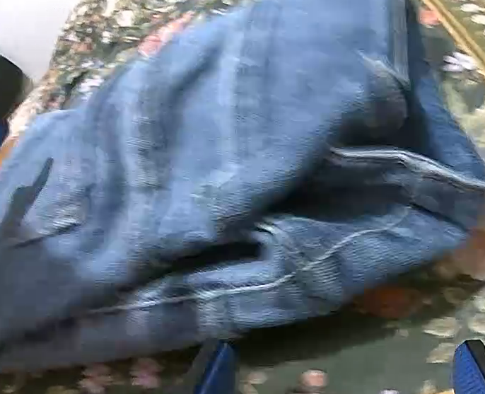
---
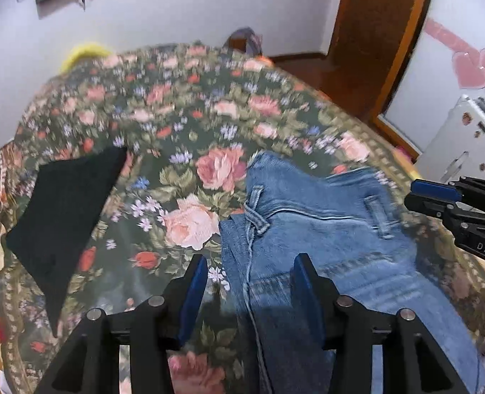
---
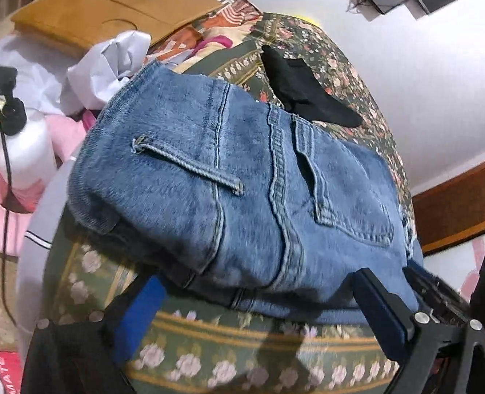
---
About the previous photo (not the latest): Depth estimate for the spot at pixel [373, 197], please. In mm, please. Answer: Its depth is about 206mm.
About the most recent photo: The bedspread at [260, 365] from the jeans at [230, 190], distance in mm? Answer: I get 91mm.
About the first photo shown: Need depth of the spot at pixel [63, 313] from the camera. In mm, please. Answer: Around 157mm.
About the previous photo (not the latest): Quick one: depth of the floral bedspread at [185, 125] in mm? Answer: 308mm or so.
